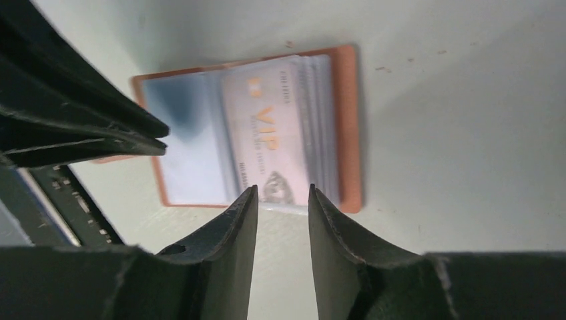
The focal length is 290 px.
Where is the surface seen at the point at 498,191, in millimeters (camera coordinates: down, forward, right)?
(17, 160, 120)

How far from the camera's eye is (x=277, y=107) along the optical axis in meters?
0.17

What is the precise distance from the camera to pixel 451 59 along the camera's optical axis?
15.0cm

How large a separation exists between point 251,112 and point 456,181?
12.8 centimetres

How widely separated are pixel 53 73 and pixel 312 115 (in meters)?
0.13

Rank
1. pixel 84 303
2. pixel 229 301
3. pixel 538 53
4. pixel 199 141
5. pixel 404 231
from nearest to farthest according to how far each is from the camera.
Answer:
pixel 84 303
pixel 229 301
pixel 538 53
pixel 404 231
pixel 199 141

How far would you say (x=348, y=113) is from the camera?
0.571ft

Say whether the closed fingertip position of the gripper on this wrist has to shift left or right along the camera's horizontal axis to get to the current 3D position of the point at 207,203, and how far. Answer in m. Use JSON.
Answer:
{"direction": "left", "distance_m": 0.058}

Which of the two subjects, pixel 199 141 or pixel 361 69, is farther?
pixel 199 141

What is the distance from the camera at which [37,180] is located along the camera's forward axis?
1.000 feet

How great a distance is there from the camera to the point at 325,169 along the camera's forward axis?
17.8 centimetres

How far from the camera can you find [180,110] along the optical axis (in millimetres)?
202

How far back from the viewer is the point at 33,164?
165mm

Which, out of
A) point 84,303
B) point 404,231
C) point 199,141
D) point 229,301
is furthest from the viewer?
point 199,141

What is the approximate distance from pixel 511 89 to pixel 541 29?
28mm

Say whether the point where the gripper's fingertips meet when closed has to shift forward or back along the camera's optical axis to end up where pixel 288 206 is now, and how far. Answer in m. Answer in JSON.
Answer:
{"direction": "forward", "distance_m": 0.035}

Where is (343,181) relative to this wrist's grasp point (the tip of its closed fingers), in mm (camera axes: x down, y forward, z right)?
(-3, 36, 39)

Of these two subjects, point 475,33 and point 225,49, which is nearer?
point 475,33

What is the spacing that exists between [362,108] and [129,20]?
18.2 cm

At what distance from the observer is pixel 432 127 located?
0.16 metres

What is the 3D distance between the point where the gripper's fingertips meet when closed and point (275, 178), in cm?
3.4

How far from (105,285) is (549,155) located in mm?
196

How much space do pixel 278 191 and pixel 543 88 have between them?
0.490 ft

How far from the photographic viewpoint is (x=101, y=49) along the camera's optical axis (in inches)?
8.99

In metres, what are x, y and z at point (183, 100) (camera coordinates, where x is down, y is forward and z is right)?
(-0.042, 0.199, -0.071)

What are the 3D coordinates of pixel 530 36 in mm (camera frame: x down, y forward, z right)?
(-60, 137, 118)

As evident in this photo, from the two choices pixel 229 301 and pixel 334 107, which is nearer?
pixel 229 301
